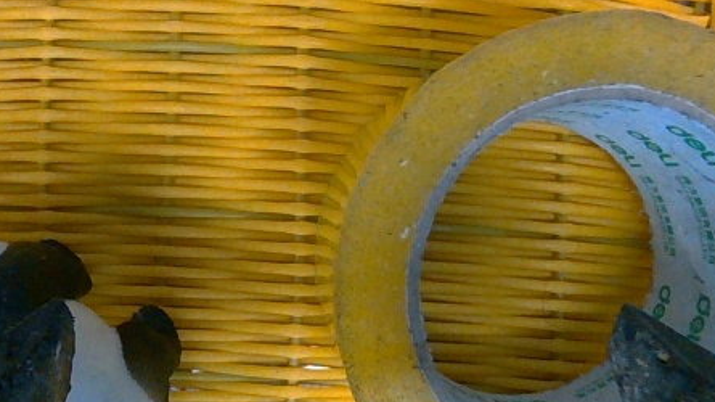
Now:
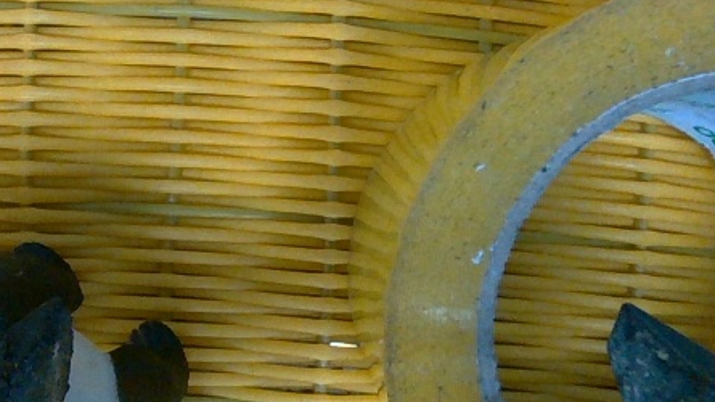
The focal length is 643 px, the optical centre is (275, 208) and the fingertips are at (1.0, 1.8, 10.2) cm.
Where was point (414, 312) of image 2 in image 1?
[357, 277]
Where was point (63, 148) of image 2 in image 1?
[75, 161]
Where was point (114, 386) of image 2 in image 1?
[120, 350]
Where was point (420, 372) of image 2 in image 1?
[362, 325]
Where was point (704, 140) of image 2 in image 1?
[605, 146]
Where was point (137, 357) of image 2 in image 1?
[138, 332]
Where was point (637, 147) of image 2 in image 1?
[554, 153]
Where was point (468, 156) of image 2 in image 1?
[394, 155]
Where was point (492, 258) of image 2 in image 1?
[416, 233]
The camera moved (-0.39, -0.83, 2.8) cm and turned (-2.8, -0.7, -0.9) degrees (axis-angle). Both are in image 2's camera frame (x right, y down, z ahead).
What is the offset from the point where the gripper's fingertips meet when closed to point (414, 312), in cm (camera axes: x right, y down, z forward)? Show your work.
Same point in image 1: (357, 277)
Lens distortion: small
Without the rotation = (357, 277) rotated by (2.8, 0.7, 0.9) degrees = (364, 247)
Parallax in y = 247 - 312 = -65 px
Pixels from centre = 247 - 208 = 39 px
Depth = (focal length · move down - pixels from centre · move ahead) / parallax = (643 · (-0.83) - 39 · 2.8) / (-65) = (-533.69 - 109.2) / (-65) = -642.89 / (-65) = 9.9 cm
Right of the camera = (x - centre x) · depth / focal length = (414 - 275) · 9.9 / 643 = 2.1 cm
Down from the camera = (y - centre y) · depth / focal length = (312 - 208) · 9.9 / 643 = 1.6 cm
From the fingertips = (right, down, depth) - fingertips = (2.1, 1.6, 9.9) - (1.0, 1.8, 10.2) = (1.1, -0.2, -0.3) cm
Is that point where the fingertips would close? yes
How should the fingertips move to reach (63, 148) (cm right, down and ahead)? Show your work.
Same point in image 1: (75, 161)
Lens distortion: small
Without the rotation = (75, 161) rotated by (2.8, 0.7, 0.9) degrees = (84, 126)
Parallax in y = 126 - 148 = -22 px
Pixels from centre = 126 - 208 = -82 px
Depth = (focal length · move down - pixels from centre · move ahead) / parallax = (643 · (-0.83) - (-82) · 2.8) / (-22) = (-533.69 - (-229.6)) / (-22) = -304.09 / (-22) = 13.8 cm
Right of the camera = (x - centre x) · depth / focal length = (63 - 275) · 13.8 / 643 = -4.5 cm
Down from the camera = (y - centre y) · depth / focal length = (148 - 208) · 13.8 / 643 = -1.3 cm
From the fingertips = (right, down, depth) - fingertips = (-4.5, -1.3, 13.8) - (1.0, 1.8, 10.2) = (-5.5, -3.1, 3.6) cm
Is that point where the fingertips would close? no
